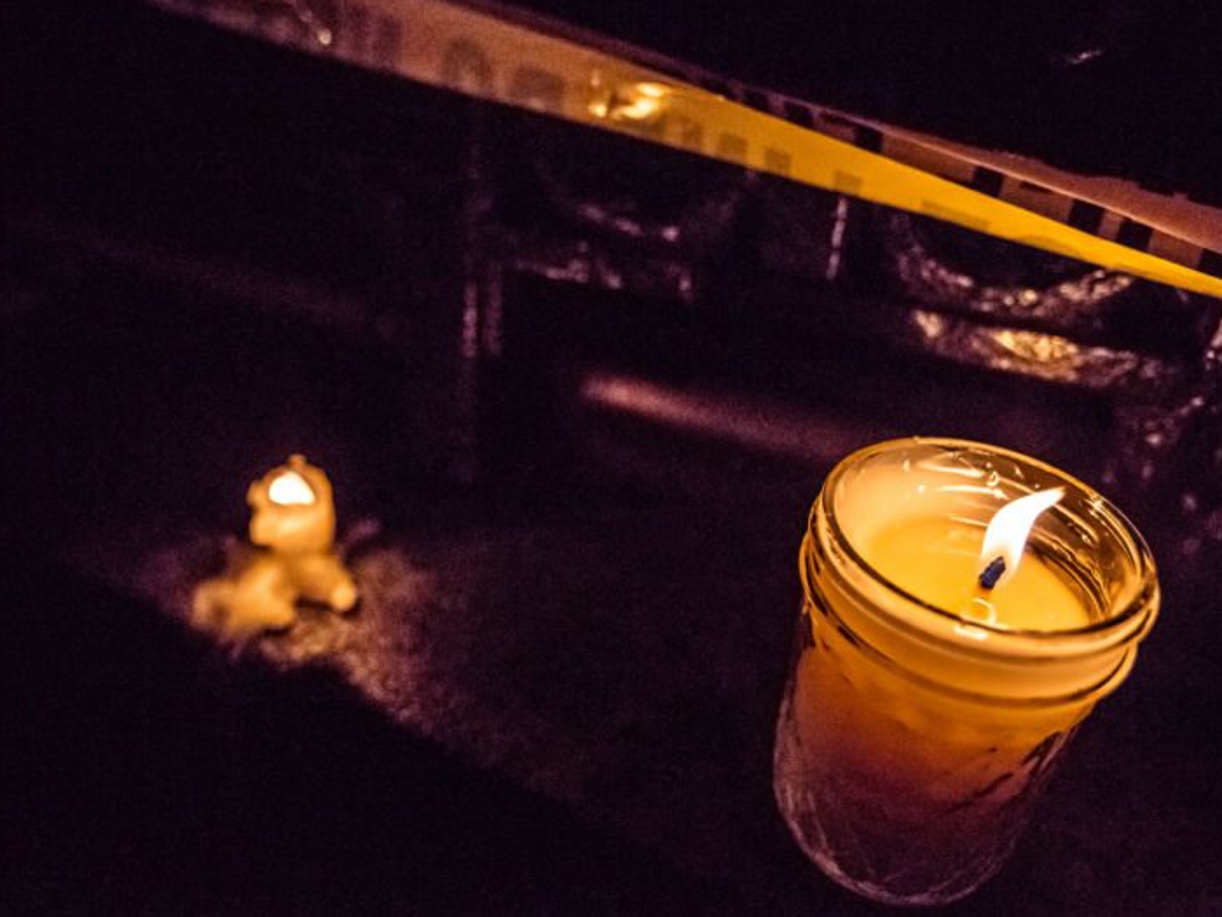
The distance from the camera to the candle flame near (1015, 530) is 0.254 m.
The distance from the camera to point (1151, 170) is 0.238 m.
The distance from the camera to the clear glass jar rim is 0.233 m.
